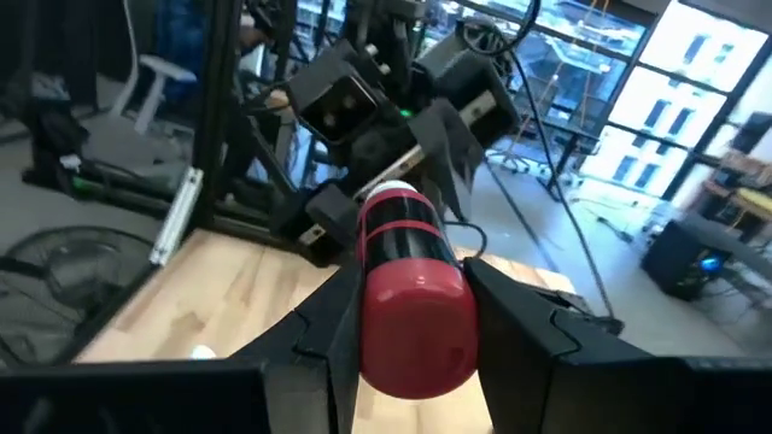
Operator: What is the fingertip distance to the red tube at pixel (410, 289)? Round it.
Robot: Close to 2 centimeters.
